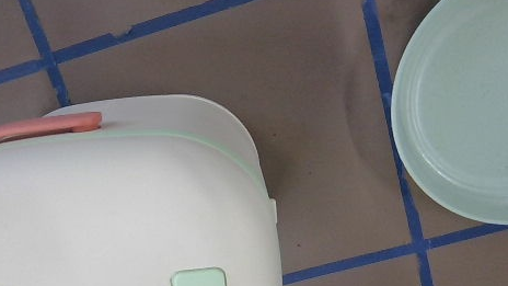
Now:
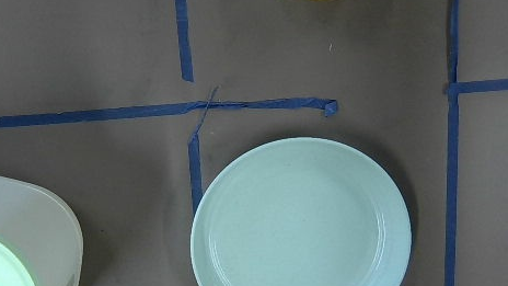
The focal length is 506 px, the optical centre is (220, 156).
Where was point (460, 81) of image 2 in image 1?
out of view
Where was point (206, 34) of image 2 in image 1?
out of view
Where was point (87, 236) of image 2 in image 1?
[258, 144]
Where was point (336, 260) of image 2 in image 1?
out of view
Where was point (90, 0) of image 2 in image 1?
out of view
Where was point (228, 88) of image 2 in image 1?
out of view
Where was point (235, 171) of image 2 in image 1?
[434, 22]
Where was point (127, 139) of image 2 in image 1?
[287, 17]
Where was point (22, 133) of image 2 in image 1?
[162, 39]
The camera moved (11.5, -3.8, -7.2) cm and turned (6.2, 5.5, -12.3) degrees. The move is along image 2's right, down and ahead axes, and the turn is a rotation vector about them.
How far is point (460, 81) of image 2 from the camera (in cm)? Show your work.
Same point in image 1: out of view, so can't triangulate
Estimated depth ~ 45.2 cm
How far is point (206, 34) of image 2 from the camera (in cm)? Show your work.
Same point in image 1: out of view, so can't triangulate
Estimated depth ~ 44.4 cm
